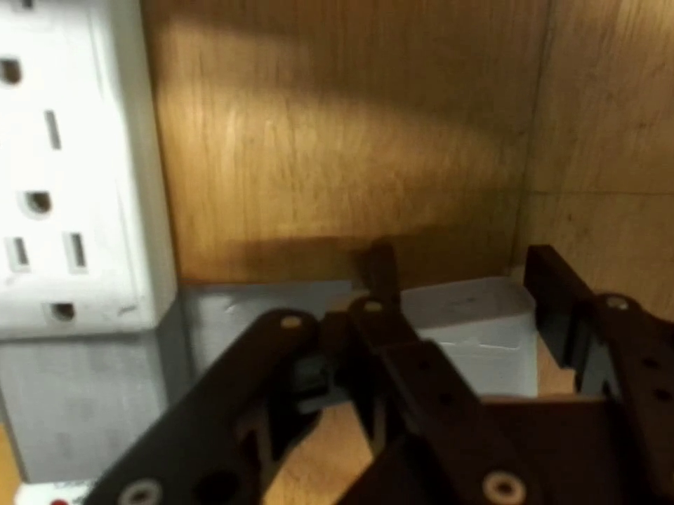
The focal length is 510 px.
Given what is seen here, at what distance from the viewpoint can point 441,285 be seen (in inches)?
6.44

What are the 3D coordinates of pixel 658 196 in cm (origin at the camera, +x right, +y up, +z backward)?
(10.9, 1.9, -16.6)

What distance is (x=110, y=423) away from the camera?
152mm

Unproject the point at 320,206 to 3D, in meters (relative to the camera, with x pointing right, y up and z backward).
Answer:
(-0.005, 0.014, -0.162)

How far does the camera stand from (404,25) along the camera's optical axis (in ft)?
0.47

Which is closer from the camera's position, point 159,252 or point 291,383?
point 291,383

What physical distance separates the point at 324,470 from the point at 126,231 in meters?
0.12

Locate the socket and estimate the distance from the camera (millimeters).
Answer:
[37,200], 133 millimeters

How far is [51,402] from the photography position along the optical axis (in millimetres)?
148

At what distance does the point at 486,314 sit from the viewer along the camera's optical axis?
0.482ft

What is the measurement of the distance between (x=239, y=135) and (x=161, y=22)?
0.03m

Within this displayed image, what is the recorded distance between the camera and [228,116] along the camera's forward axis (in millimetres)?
151

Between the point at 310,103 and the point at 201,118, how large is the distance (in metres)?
0.03

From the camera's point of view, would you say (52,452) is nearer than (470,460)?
No

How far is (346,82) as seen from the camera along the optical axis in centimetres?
14.9

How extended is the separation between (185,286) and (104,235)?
4.0 cm

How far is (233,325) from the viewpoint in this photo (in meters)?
0.17

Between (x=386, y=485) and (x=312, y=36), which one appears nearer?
(x=386, y=485)
